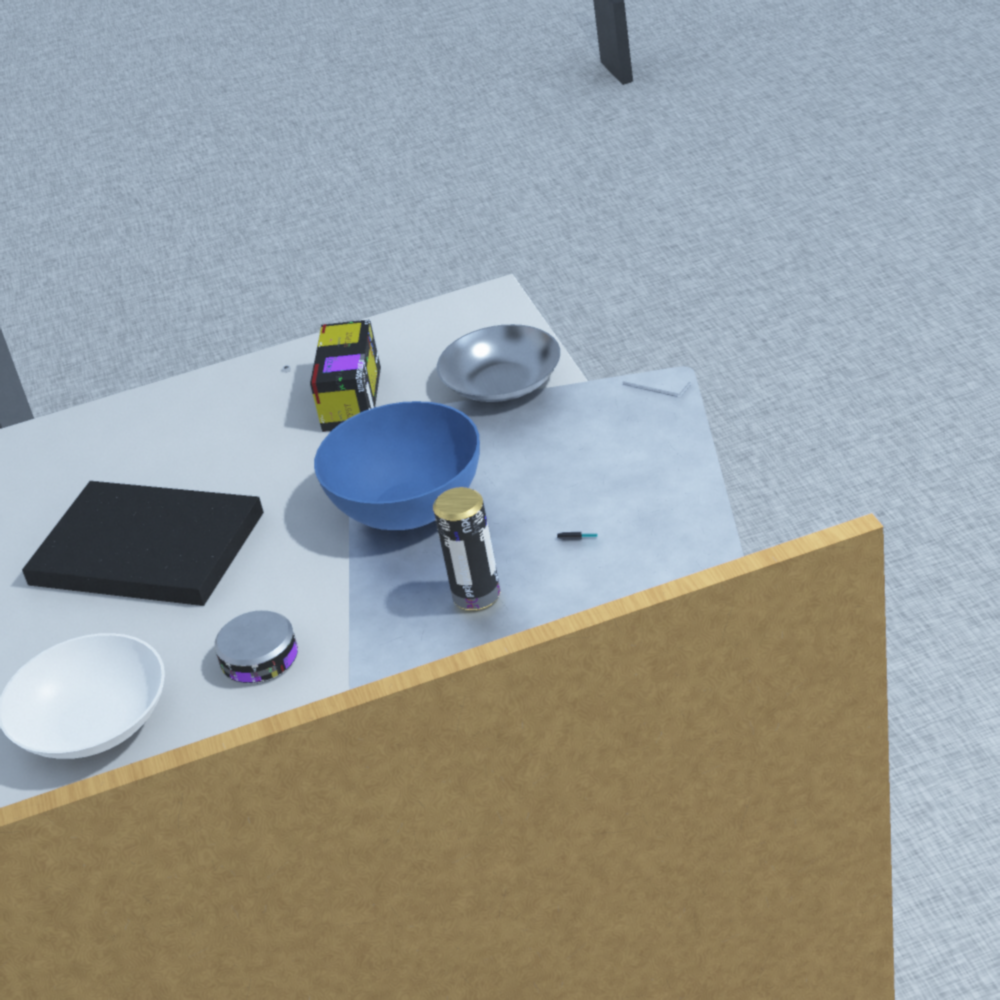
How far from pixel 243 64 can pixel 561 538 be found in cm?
345.5

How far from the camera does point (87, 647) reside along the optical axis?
1.996m

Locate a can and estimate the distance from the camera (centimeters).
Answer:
[256,647], 195.5 centimeters

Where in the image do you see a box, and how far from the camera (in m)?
(344,372), 2.268 m

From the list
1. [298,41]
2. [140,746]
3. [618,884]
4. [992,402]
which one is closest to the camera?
[618,884]

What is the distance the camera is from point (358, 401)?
89.62 inches

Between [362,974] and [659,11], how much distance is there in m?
3.896

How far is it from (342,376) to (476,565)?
408 millimetres

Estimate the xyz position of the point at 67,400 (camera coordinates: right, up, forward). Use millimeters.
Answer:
(-922, 212, 3960)

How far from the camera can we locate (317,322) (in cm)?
406.0

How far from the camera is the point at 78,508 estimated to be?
2.213m

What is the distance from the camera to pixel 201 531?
2142 mm

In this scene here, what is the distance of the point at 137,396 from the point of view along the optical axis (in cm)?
243.5

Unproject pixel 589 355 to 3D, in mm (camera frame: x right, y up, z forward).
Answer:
(183, 296, 3805)

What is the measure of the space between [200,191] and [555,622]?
3.347 meters

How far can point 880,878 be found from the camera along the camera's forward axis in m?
1.790

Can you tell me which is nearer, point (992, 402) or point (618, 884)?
point (618, 884)

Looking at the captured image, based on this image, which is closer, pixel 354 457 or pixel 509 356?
pixel 354 457

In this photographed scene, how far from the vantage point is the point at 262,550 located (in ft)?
7.021
